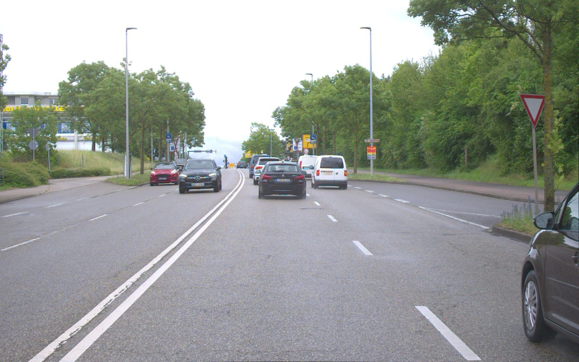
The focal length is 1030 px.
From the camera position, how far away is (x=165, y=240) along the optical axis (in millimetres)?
19771

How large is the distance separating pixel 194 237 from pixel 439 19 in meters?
6.85

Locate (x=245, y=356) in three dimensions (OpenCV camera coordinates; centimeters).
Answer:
(-34, 141, 817)

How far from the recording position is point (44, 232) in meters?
23.7

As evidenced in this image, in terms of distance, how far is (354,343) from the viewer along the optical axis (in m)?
8.78

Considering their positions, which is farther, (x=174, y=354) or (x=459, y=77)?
(x=459, y=77)

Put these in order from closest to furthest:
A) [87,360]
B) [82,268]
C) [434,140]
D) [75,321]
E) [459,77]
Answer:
[87,360]
[75,321]
[82,268]
[459,77]
[434,140]

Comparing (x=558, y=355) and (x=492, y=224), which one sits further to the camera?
(x=492, y=224)

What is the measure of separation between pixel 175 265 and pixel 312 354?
726 centimetres

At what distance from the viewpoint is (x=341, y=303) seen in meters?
11.2

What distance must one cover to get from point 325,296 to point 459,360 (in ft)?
12.8

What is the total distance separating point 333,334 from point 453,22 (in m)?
13.7

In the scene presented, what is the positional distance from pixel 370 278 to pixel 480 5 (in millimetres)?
10283

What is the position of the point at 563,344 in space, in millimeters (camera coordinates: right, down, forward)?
(2134, 1282, 7992)

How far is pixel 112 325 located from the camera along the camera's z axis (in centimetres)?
986

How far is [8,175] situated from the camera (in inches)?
2260

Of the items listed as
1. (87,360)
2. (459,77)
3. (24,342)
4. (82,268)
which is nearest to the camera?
(87,360)

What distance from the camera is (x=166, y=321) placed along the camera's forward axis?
10.0m

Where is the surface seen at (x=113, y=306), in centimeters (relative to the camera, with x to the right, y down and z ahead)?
(-184, 136, 1091)

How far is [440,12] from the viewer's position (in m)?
21.7

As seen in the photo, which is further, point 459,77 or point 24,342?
point 459,77

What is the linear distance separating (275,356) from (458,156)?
202 feet

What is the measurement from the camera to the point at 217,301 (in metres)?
11.4
